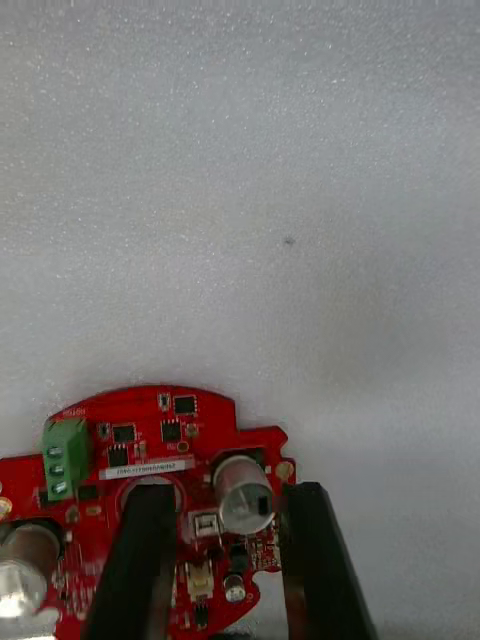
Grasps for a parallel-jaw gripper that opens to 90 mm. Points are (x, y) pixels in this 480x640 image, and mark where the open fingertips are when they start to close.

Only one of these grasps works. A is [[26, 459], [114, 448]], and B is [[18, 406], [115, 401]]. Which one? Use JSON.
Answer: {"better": "A", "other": "slips"}

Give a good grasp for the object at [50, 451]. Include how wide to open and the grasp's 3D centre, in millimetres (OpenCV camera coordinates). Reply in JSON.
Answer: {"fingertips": [[10, 458], [128, 446]], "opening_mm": 33, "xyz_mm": [-46, 41, 113]}

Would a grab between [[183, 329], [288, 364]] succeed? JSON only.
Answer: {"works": false, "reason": "misses"}

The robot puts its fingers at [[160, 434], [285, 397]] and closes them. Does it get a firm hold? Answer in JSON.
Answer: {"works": false, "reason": "misses"}

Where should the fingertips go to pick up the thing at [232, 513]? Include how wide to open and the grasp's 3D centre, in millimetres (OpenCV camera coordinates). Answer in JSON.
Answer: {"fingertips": [[178, 499], [300, 465]], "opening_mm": 38, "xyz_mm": [3, 52, 118]}

